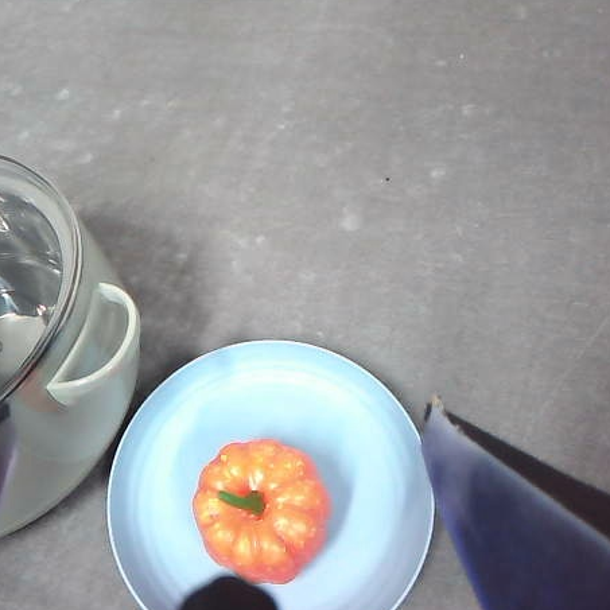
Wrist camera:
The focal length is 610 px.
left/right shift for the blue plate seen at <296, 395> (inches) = right by 2.1
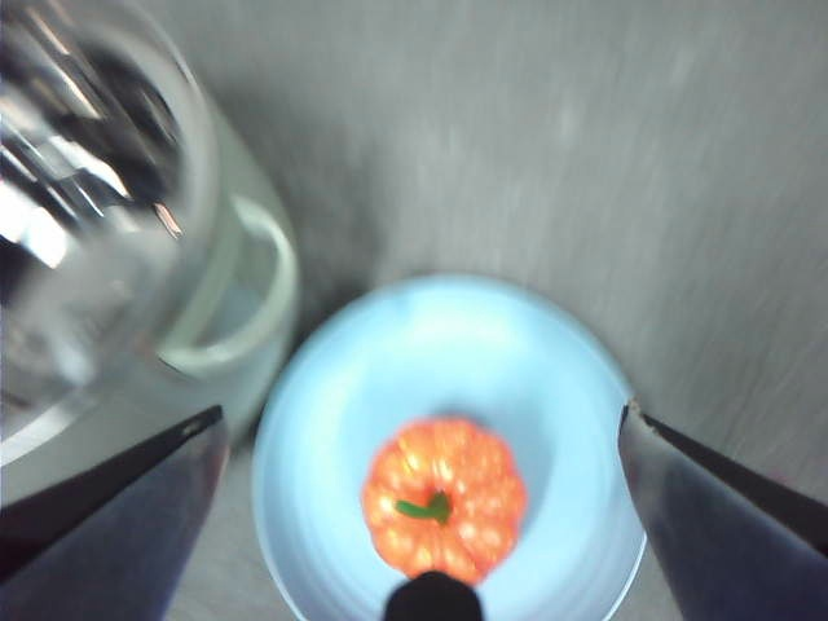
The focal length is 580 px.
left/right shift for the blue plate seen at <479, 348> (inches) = right by 1.3
